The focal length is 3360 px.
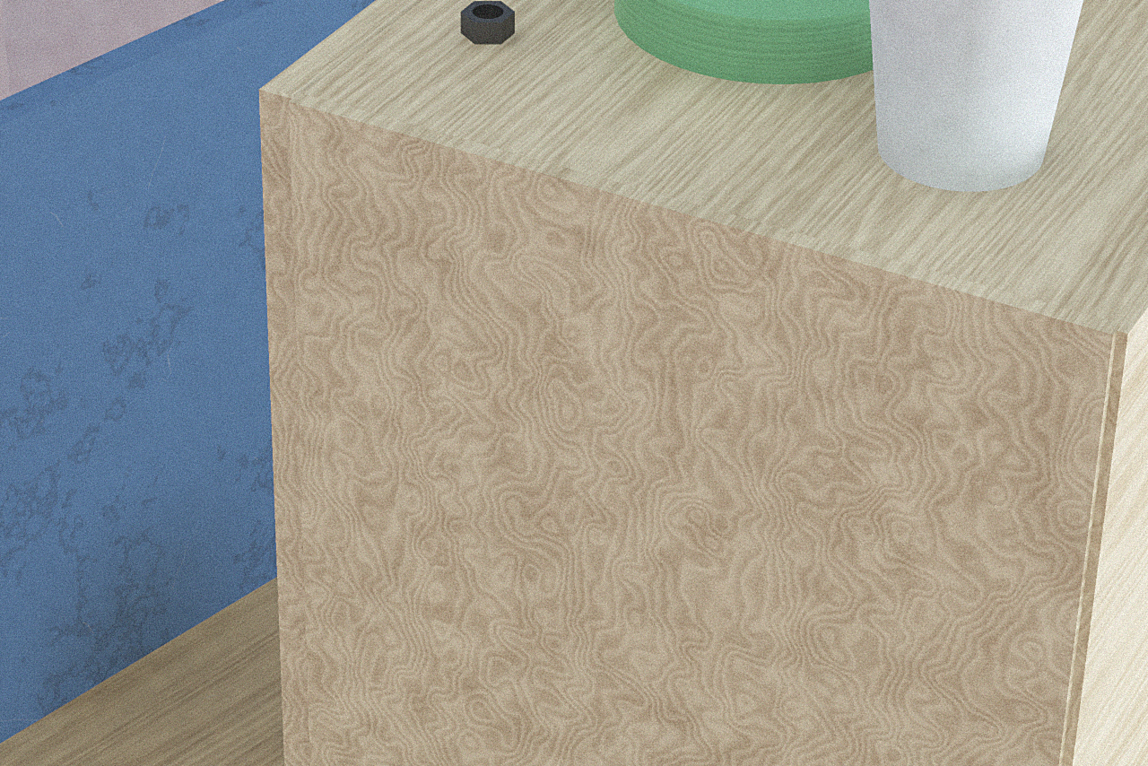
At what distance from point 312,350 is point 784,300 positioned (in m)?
0.190

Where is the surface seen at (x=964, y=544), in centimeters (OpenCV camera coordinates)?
(12.3, 5.1, 105.9)

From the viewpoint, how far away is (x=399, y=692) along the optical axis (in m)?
1.217

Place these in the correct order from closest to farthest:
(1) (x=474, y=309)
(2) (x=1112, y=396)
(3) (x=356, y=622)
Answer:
(2) (x=1112, y=396), (1) (x=474, y=309), (3) (x=356, y=622)

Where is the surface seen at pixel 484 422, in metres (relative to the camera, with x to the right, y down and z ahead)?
(-0.030, 0.013, 1.132)

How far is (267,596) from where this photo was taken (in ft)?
6.376

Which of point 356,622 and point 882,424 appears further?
point 356,622

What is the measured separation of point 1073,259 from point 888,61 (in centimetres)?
8.6

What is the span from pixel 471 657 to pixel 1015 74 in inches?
11.81

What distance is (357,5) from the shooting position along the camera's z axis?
1817mm

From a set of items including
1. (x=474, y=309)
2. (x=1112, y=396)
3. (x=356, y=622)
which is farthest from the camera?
(x=356, y=622)

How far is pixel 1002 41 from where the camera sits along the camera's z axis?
102.8 centimetres

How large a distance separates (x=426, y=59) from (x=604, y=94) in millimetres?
64

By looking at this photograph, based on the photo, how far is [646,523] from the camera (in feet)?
3.672

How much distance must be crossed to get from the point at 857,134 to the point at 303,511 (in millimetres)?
249

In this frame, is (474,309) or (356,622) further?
(356,622)

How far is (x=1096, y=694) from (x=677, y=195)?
21.3cm

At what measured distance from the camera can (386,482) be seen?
1.168 metres

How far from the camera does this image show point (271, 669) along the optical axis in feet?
6.189

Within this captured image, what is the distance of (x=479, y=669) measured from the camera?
3.908 feet

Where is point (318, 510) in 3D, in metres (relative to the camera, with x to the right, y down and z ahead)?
(-0.090, 0.045, 1.191)

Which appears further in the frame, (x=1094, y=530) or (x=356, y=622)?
(x=356, y=622)

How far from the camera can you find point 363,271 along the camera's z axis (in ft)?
3.691
